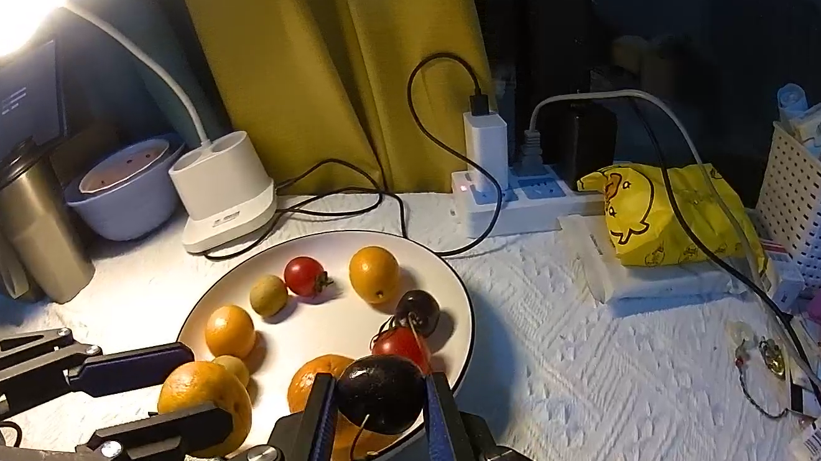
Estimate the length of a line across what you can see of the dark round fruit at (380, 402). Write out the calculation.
Physical size ≈ 2.5 cm
Endpoints: (380, 355), (380, 433)
Apparent size = 433 − 355 = 78 px
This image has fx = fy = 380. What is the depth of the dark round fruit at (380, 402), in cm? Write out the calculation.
Depth = focal length × physical size ÷ apparent size = 380 × 2.5 ÷ 78 = 12.2 cm
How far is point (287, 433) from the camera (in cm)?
9.1
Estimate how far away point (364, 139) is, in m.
0.345
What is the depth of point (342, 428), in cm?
15.7
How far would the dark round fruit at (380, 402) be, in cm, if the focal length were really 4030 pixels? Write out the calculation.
Depth = focal length × physical size ÷ apparent size = 4030 × 2.5 ÷ 78 = 129.2 cm
